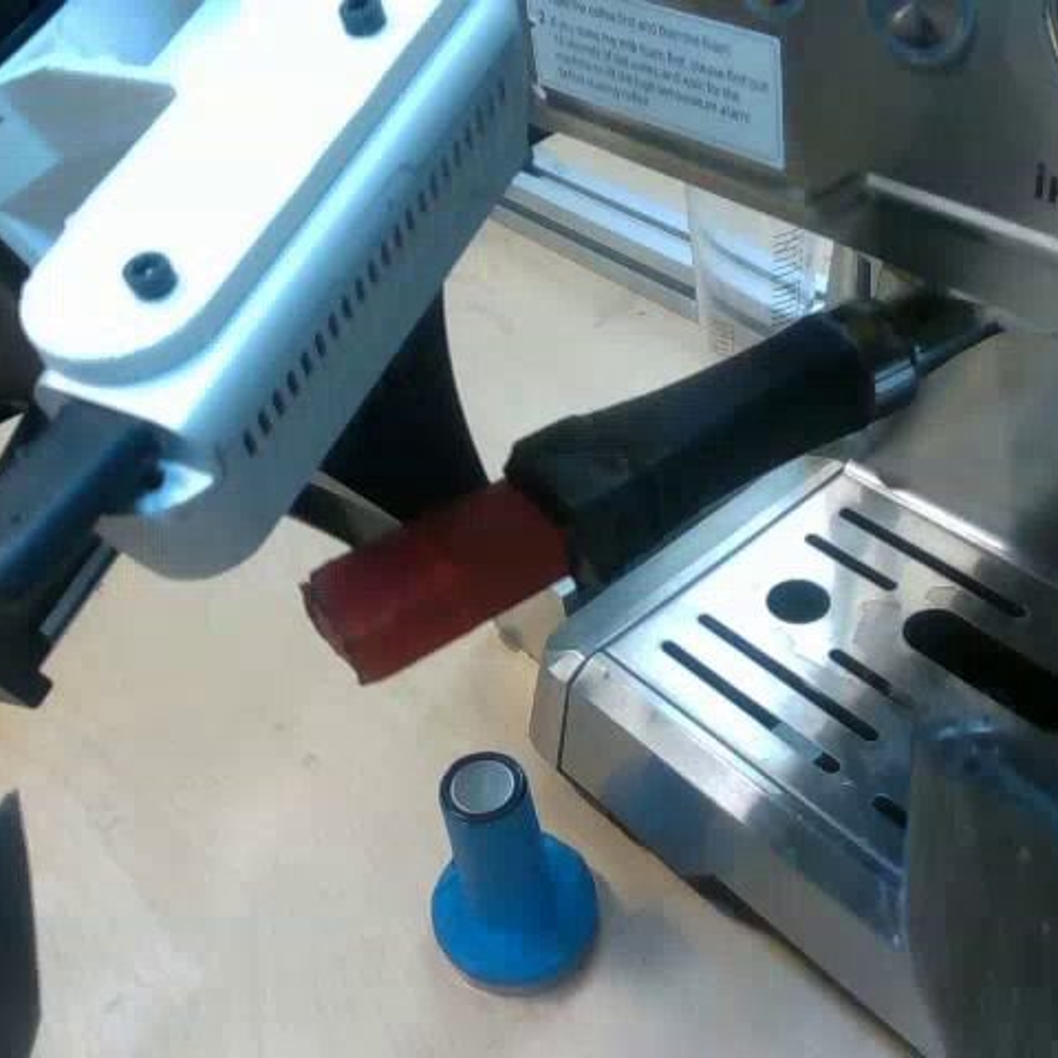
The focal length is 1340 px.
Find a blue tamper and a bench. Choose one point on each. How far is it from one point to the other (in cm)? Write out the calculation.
Blue tamper: at (510, 893), depth ≈ 38.2 cm
Bench: at (221, 816), depth ≈ 46.5 cm
Gap in the image plane ≈ 9.5 cm
Depth gap = 46.5 - 38.2 = 8.3 cm
Total distance = √(gap in the image plane² + depth gap²) = √(9.5² + 8.3²) = 12.6 cm
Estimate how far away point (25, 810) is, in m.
0.483
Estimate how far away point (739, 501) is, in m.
0.456
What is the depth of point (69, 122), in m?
0.187
